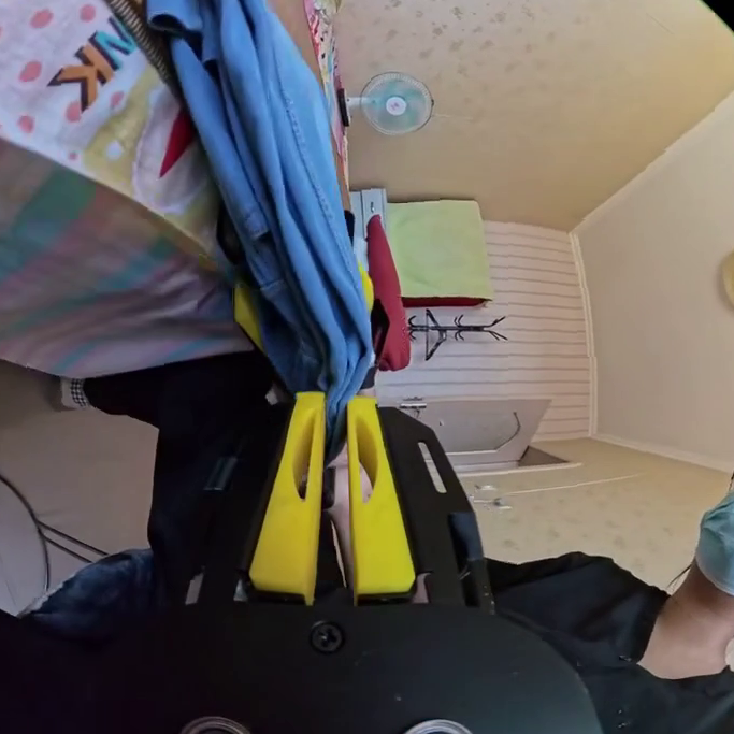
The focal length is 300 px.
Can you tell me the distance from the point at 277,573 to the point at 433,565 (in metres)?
0.036

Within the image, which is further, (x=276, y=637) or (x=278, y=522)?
(x=278, y=522)

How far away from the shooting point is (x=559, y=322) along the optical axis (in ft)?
8.471

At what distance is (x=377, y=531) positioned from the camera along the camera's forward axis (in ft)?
0.223

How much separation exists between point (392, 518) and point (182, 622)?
0.055 meters

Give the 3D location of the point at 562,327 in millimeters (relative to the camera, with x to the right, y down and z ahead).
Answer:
(1858, -414, 2581)

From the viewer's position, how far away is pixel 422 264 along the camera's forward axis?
2389 millimetres

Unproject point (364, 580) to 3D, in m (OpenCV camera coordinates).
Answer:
(0.000, 0.047, 0.056)

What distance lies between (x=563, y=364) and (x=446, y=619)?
3.122 metres

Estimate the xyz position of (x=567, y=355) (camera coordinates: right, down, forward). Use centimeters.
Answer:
(191.3, -15.5, 257.1)

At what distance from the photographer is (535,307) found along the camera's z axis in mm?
2585

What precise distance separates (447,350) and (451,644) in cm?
260.4

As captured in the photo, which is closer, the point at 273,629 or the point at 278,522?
the point at 273,629

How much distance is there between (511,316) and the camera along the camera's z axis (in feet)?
8.439

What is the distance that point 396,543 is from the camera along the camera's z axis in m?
0.066

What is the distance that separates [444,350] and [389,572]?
258.2 centimetres

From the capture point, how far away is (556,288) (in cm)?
260.9

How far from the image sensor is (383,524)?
7.0 cm

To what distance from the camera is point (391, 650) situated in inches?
1.53

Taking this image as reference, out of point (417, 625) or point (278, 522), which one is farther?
point (278, 522)
